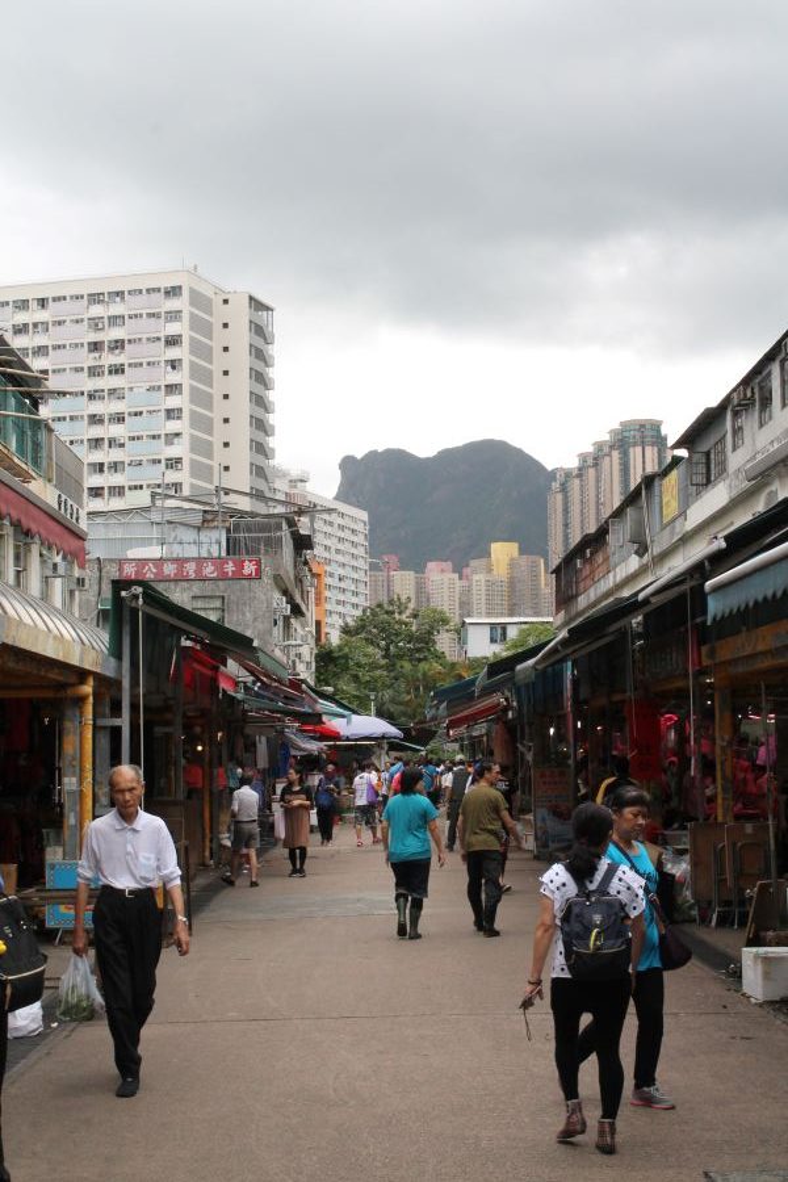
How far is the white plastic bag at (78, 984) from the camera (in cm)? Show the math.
Edge pixels: (80, 955), (80, 1022)
Physical size ≈ 39.6 cm
Apparent size = 1022 - 955 = 67 px
Focal length ≈ 1460 px
Distance from the camera = focal length × physical size / apparent size = 1460 × 39.6 / 67 = 862.9 cm
